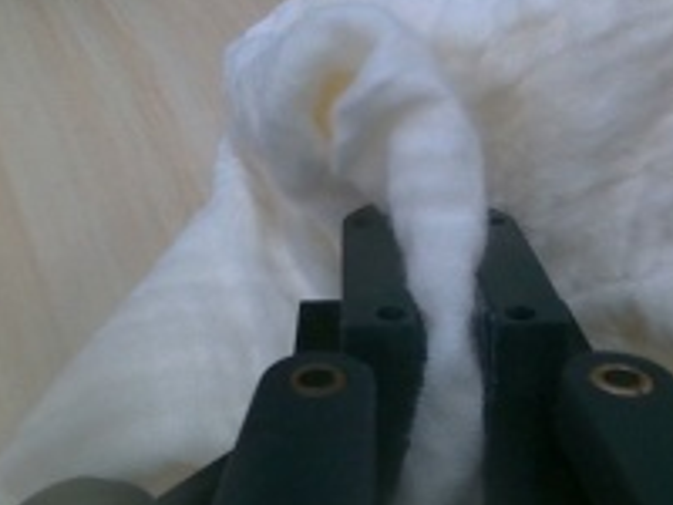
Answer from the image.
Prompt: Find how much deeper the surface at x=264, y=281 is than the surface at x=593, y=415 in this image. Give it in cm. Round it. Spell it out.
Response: six centimetres

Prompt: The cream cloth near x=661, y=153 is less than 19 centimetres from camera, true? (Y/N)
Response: Y

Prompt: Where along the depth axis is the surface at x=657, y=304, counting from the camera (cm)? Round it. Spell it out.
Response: nine centimetres

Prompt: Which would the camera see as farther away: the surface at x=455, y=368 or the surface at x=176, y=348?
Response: the surface at x=176, y=348

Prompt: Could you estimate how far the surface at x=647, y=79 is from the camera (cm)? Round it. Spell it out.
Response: ten centimetres

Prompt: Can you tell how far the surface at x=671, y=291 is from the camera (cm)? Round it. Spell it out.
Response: nine centimetres

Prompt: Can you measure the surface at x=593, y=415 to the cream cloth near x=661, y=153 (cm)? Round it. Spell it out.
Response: five centimetres

